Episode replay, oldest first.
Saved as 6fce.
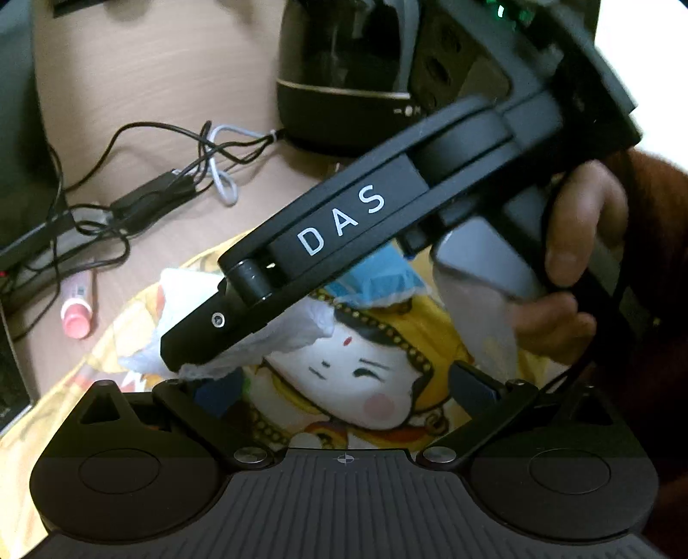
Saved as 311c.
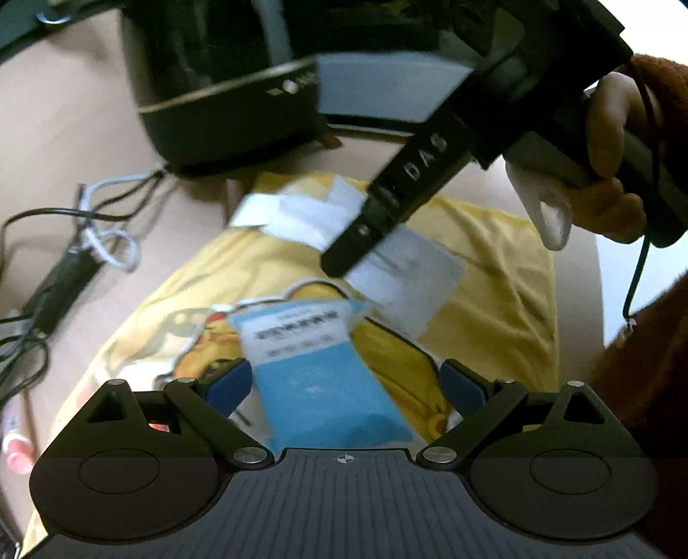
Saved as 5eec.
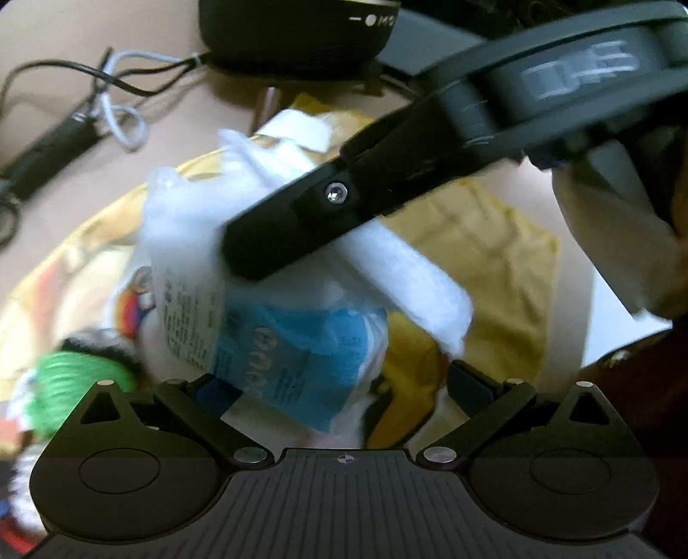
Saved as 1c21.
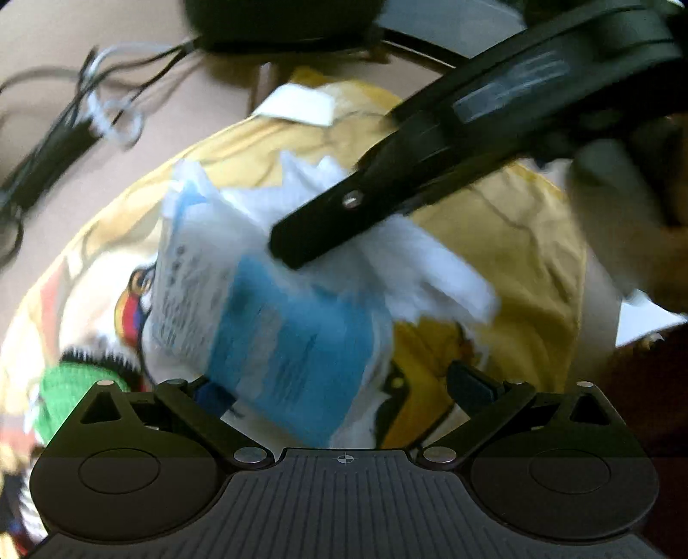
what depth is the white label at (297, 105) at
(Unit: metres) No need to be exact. 0.24 m
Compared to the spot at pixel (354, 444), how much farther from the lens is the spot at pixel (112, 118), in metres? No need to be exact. 0.11 m
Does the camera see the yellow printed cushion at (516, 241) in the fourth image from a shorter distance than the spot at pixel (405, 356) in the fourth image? no
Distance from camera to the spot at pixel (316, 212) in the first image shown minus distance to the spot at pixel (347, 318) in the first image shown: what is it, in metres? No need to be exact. -0.20 m
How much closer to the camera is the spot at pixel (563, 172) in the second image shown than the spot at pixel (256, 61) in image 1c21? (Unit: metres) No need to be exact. 0.11 m
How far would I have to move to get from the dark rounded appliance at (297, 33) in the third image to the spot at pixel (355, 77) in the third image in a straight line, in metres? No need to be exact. 0.08 m
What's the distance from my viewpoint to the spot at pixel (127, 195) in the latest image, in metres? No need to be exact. 0.20 m
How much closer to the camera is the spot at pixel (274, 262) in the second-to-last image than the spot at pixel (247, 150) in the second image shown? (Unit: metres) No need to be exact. 0.20 m
